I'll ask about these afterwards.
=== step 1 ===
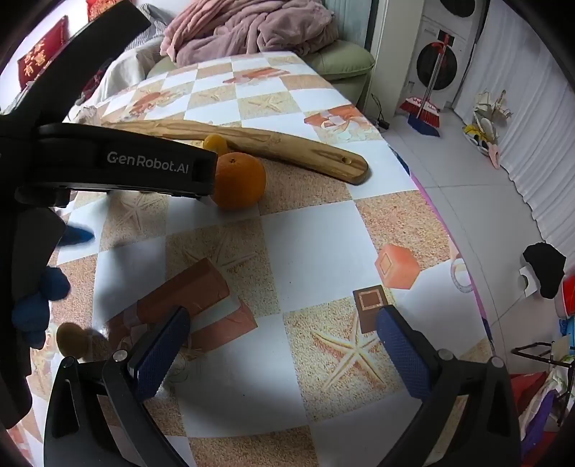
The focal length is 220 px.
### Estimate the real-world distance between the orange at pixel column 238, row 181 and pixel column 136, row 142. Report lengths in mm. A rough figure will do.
The 3D distance between the orange at pixel column 238, row 181 and pixel column 136, row 142 comes to 65 mm.

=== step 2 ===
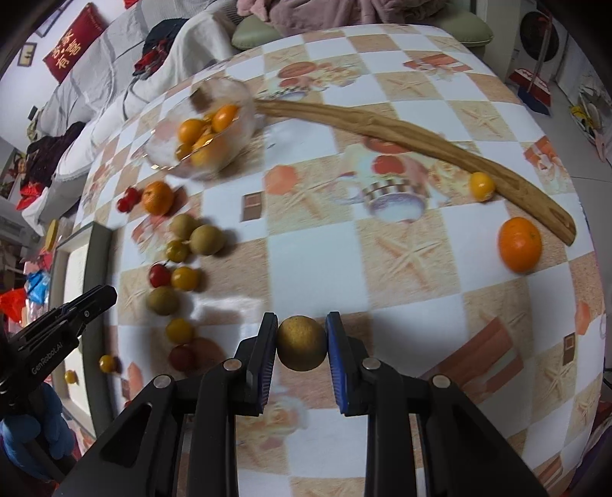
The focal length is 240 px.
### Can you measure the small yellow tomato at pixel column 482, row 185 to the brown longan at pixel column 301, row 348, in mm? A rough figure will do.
The small yellow tomato at pixel column 482, row 185 and the brown longan at pixel column 301, row 348 are 164 mm apart.

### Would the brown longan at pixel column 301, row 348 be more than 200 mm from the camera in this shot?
no

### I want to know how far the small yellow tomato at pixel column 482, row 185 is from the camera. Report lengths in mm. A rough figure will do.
Along the camera's viewing axis, the small yellow tomato at pixel column 482, row 185 is 126 mm out.

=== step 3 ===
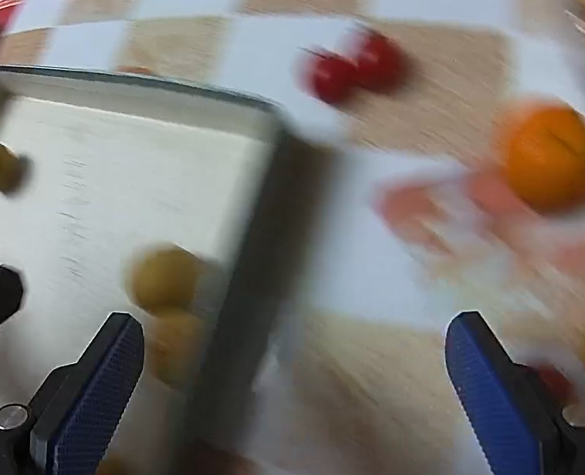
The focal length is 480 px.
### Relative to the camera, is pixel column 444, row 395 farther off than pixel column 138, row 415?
no

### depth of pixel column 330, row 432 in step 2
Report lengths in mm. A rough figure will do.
The distance from the camera to pixel column 330, row 432 in step 2 comes out to 128 mm.

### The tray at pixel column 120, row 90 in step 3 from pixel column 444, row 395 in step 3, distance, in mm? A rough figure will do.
The tray at pixel column 120, row 90 in step 3 and pixel column 444, row 395 in step 3 sit about 176 mm from each other.

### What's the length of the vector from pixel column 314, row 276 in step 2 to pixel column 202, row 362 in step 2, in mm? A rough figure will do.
distance from pixel column 314, row 276 in step 2 to pixel column 202, row 362 in step 2 is roughly 114 mm

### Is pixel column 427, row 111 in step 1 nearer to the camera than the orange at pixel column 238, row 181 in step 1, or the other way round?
Checking the orange at pixel column 238, row 181 in step 1 against pixel column 427, row 111 in step 1, the one with less depth is the orange at pixel column 238, row 181 in step 1.

